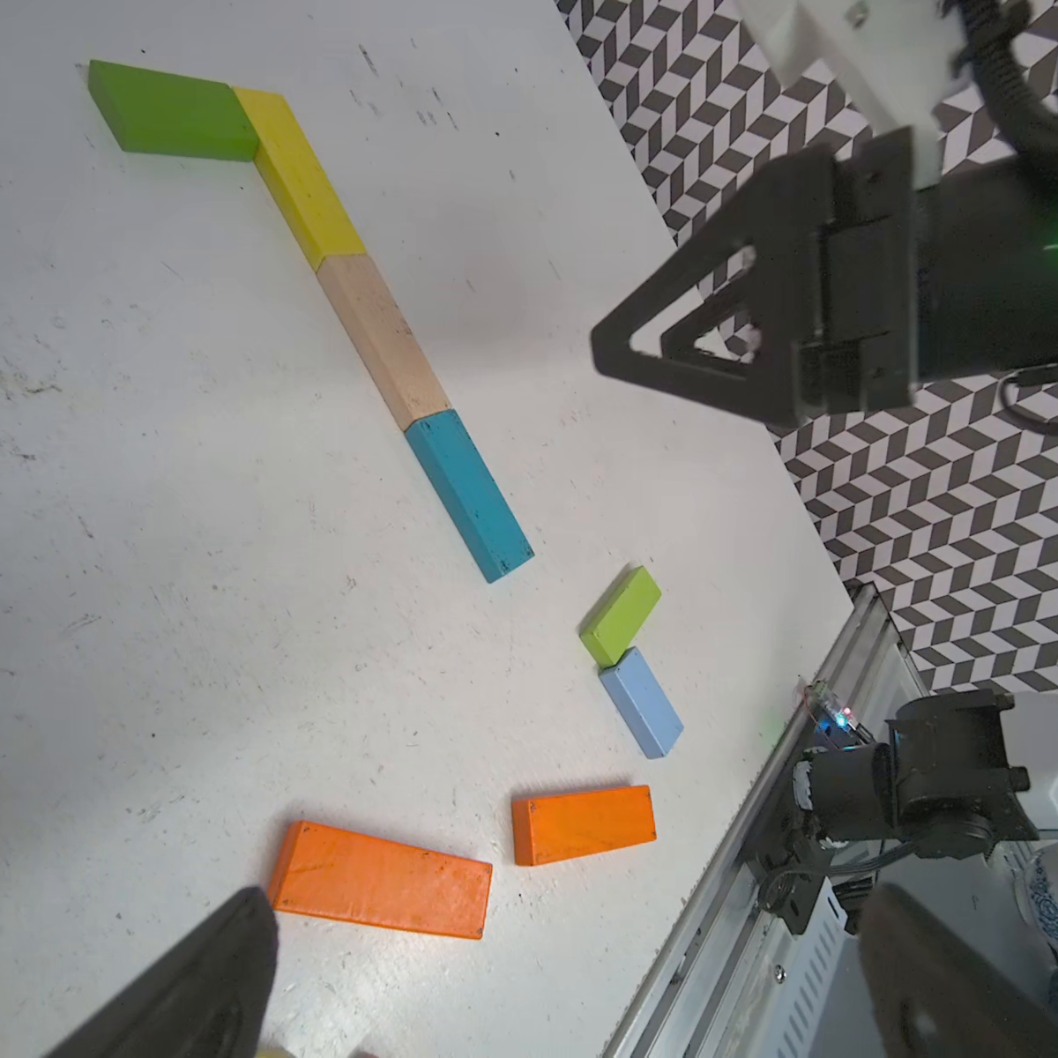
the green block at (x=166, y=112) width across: 39 mm.
